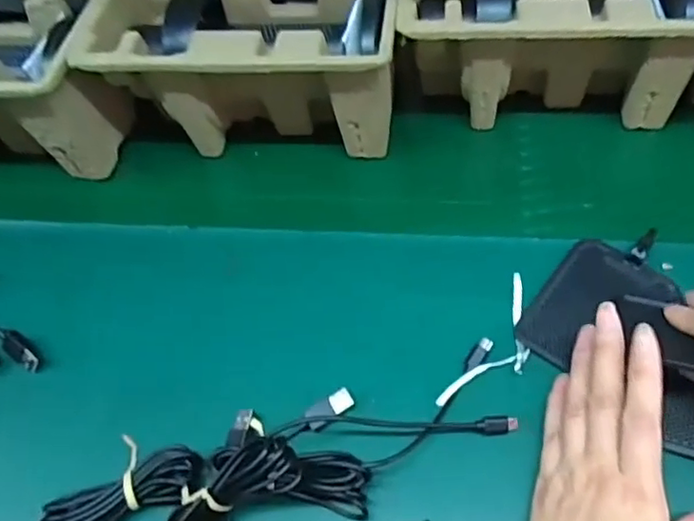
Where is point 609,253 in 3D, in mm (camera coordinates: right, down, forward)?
(185, -5, 405)

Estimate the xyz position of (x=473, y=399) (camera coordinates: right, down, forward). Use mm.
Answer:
(79, 86, 364)

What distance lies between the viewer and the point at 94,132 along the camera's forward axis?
49.8cm

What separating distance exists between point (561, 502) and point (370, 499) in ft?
0.367

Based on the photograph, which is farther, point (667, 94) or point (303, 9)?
point (303, 9)

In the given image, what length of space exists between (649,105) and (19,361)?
0.493m

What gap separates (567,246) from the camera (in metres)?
0.415

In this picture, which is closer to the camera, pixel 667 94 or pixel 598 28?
pixel 598 28

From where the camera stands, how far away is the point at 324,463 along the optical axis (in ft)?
1.078

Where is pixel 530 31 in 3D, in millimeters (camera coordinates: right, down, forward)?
(126, -157, 404)

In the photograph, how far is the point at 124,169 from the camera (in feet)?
1.761

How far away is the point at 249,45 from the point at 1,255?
0.236 m

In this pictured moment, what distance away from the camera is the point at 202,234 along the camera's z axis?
1.517 feet

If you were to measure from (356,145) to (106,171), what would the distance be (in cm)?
20.8

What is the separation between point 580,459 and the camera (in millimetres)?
304

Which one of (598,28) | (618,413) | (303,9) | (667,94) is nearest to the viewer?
(618,413)

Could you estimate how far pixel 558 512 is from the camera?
297mm

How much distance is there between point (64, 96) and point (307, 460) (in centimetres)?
31.6

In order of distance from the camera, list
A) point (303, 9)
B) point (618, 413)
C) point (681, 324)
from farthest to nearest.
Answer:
point (303, 9) → point (681, 324) → point (618, 413)

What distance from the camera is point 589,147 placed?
0.484 meters

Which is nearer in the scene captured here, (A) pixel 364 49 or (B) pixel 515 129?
(A) pixel 364 49

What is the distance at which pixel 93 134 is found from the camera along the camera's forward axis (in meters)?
0.497

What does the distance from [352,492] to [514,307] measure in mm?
160
